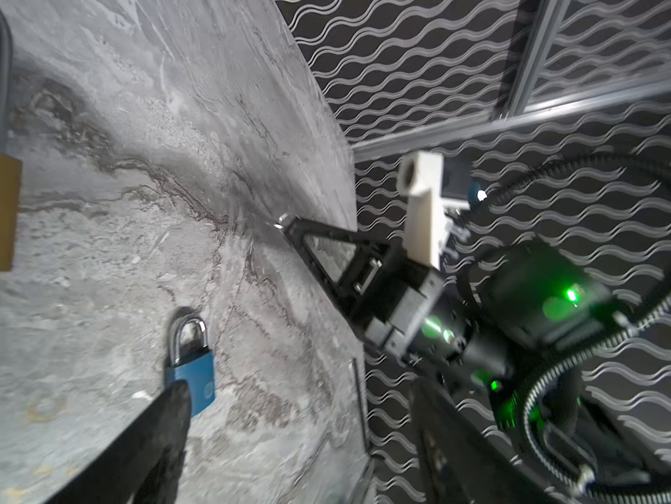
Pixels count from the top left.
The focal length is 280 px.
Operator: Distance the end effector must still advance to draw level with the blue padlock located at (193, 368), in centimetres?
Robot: The approach depth from the fingertips to the blue padlock located at (193, 368) is about 7.5 centimetres.
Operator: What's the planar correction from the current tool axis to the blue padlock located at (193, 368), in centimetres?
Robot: To line the gripper up with the blue padlock located at (193, 368) in its own frame, it should move 7.4 centimetres to the left and 7.6 centimetres down.
